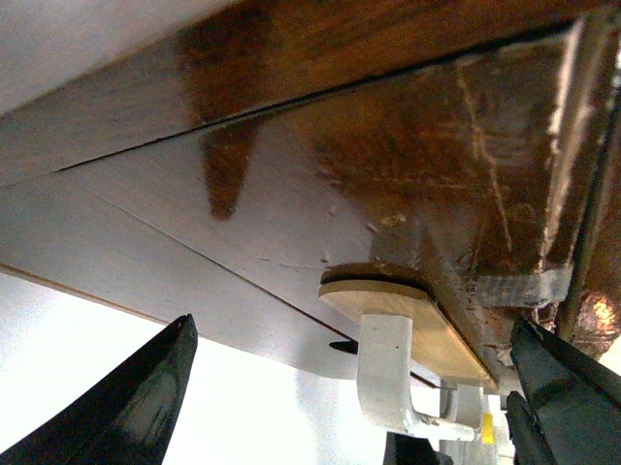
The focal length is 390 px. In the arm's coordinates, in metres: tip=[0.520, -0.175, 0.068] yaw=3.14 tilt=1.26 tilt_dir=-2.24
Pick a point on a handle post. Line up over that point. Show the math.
Handle post: pixel (385, 373)
Where the gripper would land: (344, 319)
Gap right in the image ~ 0.010 m
Gap up in the image ~ -0.014 m
Image right, in the arm's axes = (cos(yaw), sin(yaw)) = (cos(3.14), sin(3.14)) = (-1.000, 0.002)
Image up, in the arm's axes = (-sin(yaw), cos(yaw)) = (-0.002, -1.000)
Move = gap right * image right + gap up * image up = 0.010 * (-1.000, 0.002) + (-0.014) * (-0.002, -1.000) = (-0.010, 0.014) m
New position = tip + move = (0.520, -0.175) + (-0.010, 0.014) = (0.510, -0.161) m
Length of the move = sqrt((-0.010)**2 + 0.014**2) = 0.017 m
Lined up before moving (within 0.02 m)? 0.017 < 0.02, so yes
